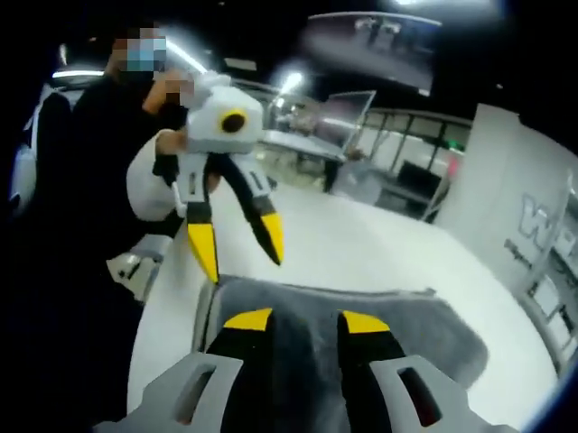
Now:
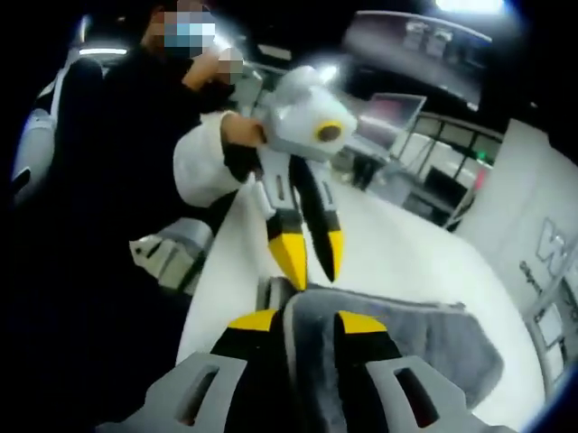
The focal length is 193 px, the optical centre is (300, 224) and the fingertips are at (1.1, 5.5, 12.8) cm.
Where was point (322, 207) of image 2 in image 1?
[251, 194]
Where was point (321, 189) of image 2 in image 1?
[249, 179]
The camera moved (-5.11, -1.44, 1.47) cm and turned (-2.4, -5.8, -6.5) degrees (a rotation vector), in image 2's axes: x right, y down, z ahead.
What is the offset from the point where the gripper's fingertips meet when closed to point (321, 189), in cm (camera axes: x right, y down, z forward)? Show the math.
Same point in image 1: (249, 179)
Lens distortion: small
With the camera's turn undone = (249, 179) rotated by (2.4, 5.8, 6.5) degrees = (275, 167)
Disparity in x = 275 - 321 = -46 px
Pixels from centre = 275 - 300 = -25 px
Depth = (focal length * move right - pixels from centre * move ahead) / disparity = (193 * (-5.11) - (-25) * 1.47) / (-46) = (-986.23 - (-36.75)) / (-46) = -949.48 / (-46) = 20.6 cm
Right of the camera = (x - centre x) * depth / focal length = (321 - 300) * 20.6 / 193 = 2.2 cm
Down from the camera = (y - centre y) * depth / focal length = (189 - 224) * 20.6 / 193 = -3.7 cm
Offset = (right, down, depth) - fingertips = (2.2, -3.7, 20.6) - (1.1, 5.5, 12.8) = (1.1, -9.2, 7.8) cm
Between the fingers? no
